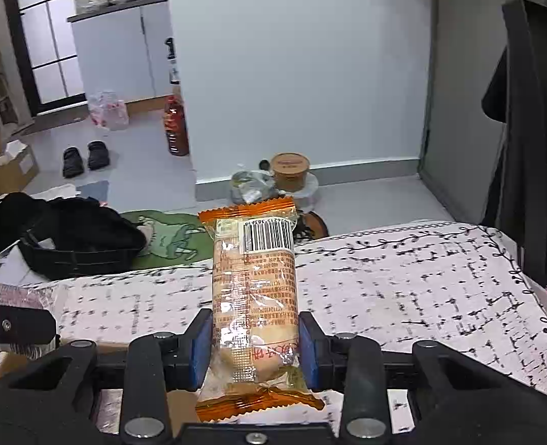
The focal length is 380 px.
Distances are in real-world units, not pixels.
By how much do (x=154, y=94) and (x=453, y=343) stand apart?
246.9cm

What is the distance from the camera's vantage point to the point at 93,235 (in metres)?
1.056

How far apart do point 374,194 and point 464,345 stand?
45.64 inches

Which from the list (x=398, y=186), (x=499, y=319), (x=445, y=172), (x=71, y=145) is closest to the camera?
(x=499, y=319)

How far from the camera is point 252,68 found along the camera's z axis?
49.29 inches

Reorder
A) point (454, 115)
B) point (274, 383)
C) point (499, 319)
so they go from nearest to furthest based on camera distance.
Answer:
point (274, 383)
point (499, 319)
point (454, 115)

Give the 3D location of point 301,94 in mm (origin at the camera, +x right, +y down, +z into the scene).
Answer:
(103, -465, 1324)

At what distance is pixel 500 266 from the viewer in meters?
0.384

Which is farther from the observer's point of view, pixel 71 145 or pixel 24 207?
pixel 71 145

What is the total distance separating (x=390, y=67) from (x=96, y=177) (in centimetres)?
141.6

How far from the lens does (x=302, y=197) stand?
1327mm

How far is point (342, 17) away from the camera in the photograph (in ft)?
3.825

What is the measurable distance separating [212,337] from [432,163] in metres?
1.495

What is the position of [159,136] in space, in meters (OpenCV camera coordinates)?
(-0.631, -0.481, 2.009)

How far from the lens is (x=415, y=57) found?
126.9cm

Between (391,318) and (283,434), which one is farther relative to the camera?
(391,318)

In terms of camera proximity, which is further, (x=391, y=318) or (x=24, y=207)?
(x=24, y=207)

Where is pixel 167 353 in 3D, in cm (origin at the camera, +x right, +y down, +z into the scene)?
(-2.8, 3.5, 9.4)

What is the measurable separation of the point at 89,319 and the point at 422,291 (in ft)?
1.288

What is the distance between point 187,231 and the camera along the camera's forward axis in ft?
4.295

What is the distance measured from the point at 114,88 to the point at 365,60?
5.841 feet

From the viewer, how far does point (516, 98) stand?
1.321 ft

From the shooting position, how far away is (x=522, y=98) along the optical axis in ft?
1.124
